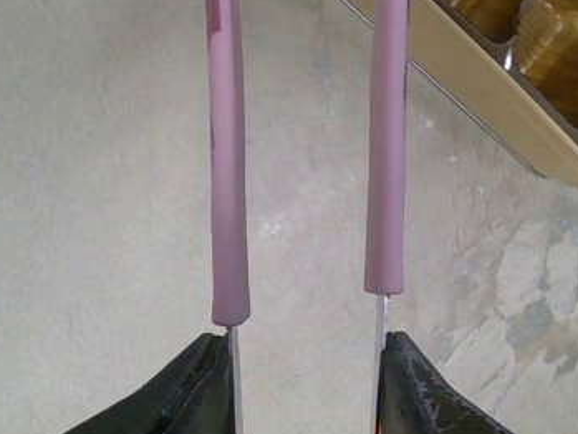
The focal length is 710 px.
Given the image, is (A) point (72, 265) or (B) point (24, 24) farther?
(A) point (72, 265)

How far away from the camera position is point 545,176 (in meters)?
0.285

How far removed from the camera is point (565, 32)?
9.66 inches

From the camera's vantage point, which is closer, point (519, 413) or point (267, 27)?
point (267, 27)

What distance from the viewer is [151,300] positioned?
0.256m

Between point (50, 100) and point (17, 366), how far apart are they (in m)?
0.092

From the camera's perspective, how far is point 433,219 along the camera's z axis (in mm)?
279

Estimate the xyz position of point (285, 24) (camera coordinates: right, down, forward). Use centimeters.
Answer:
(-0.1, -6.5, 24.2)

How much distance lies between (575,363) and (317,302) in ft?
0.448

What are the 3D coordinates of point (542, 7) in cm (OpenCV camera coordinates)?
(8.5, -7.0, 23.2)

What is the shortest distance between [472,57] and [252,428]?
16.5cm

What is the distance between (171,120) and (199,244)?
0.045m

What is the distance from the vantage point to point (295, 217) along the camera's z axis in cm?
26.2

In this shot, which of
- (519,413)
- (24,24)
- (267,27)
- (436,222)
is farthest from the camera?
(519,413)

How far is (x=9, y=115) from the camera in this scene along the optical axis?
0.226 meters

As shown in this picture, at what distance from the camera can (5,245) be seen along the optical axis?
0.237 meters

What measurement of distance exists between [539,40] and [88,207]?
0.543 ft

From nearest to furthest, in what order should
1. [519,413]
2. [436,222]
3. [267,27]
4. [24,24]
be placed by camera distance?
[24,24] < [267,27] < [436,222] < [519,413]

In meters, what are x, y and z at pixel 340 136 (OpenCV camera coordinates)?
(0.019, -0.029, 0.258)

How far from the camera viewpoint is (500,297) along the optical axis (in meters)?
0.299

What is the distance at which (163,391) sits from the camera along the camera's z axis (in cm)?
10.5

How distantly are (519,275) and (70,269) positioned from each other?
180mm

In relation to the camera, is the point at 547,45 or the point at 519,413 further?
the point at 519,413
